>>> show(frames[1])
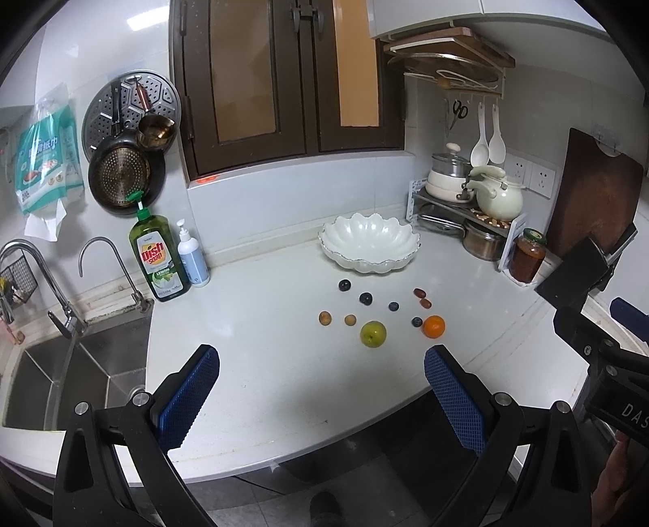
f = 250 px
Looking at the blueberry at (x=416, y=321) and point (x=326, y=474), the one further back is point (x=326, y=474).
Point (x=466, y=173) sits 65 centimetres from the camera.
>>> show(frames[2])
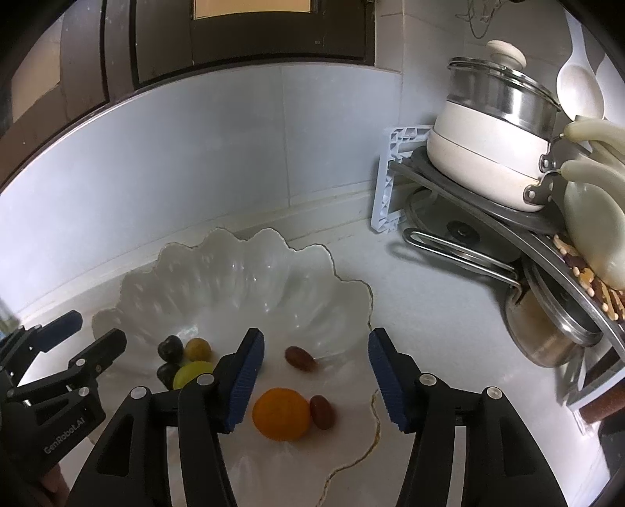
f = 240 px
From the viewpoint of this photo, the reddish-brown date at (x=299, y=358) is 21 centimetres away.
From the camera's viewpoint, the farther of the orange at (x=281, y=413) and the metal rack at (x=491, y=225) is the metal rack.
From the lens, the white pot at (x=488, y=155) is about 17 centimetres away.
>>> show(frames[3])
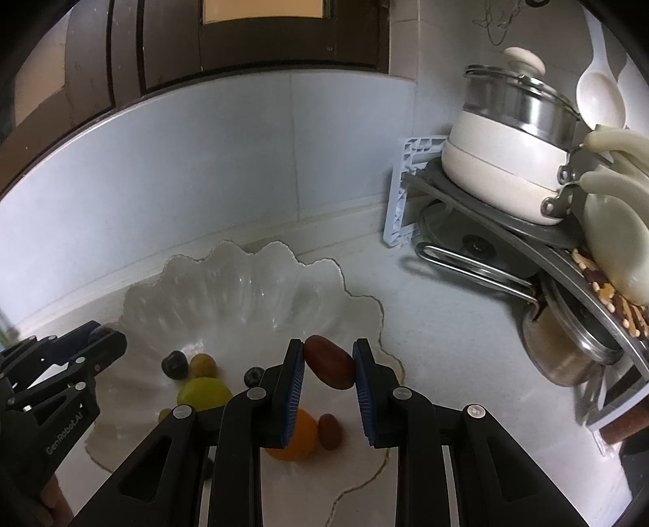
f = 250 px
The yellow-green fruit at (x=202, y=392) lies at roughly 16 centimetres from the camera.
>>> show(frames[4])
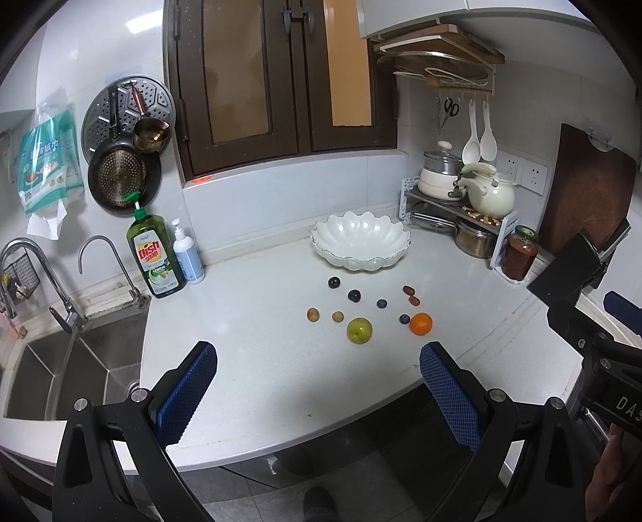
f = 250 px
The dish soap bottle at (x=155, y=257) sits 53 centimetres from the camera.
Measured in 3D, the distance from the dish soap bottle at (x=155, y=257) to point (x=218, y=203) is 24 centimetres.
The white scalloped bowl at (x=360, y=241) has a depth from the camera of 75 centimetres.
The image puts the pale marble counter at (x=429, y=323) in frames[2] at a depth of 25 centimetres.
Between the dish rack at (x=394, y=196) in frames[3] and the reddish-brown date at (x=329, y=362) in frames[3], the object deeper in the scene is the dish rack.
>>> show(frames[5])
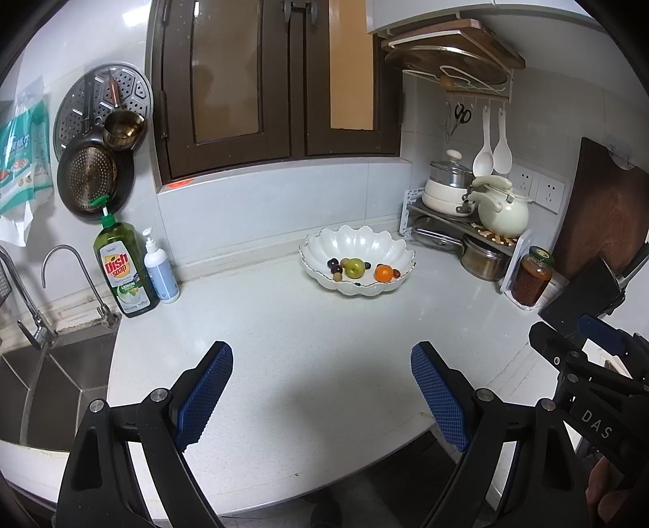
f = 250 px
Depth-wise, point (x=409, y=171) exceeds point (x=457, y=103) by 22 centimetres.
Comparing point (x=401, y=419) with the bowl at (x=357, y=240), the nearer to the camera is point (x=401, y=419).
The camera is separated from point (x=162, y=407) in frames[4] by 6 centimetres.
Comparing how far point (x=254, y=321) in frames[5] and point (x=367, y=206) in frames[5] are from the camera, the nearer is point (x=254, y=321) in frames[5].
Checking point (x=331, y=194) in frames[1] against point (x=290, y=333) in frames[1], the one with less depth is point (x=290, y=333) in frames[1].
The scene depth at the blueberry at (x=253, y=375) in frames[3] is 20 centimetres.
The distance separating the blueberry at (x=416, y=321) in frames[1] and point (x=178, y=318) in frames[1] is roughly 55 centimetres.
